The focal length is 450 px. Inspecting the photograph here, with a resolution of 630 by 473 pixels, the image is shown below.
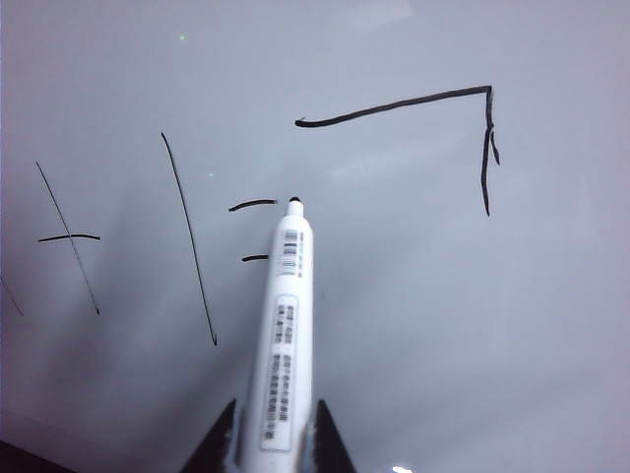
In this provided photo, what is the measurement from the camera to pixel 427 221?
172 mm

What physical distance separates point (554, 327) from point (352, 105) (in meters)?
0.112

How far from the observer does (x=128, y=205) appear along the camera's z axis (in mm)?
243

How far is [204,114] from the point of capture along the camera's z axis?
19.5cm

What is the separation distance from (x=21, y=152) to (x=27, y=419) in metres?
0.345

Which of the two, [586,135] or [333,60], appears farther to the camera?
[333,60]

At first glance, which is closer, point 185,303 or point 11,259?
point 185,303

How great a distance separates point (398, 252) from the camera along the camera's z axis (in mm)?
184

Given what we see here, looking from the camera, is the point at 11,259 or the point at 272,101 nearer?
the point at 272,101

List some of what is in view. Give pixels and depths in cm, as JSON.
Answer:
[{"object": "math problem", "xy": [192, 240], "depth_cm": 23.5}, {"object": "marker pen", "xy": [284, 324], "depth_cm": 11.5}, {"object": "answer", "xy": [434, 98], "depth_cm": 15.2}]

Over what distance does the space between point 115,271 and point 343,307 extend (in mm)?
151

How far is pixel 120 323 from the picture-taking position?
0.983ft

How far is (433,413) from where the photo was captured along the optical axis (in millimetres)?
213

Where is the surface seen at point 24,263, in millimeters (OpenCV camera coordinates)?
(-212, 20, 321)

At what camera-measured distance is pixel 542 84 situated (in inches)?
5.38

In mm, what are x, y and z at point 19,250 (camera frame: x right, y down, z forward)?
(-212, 11, 317)

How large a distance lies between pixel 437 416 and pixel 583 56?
0.530 feet

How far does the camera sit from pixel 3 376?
17.47 inches
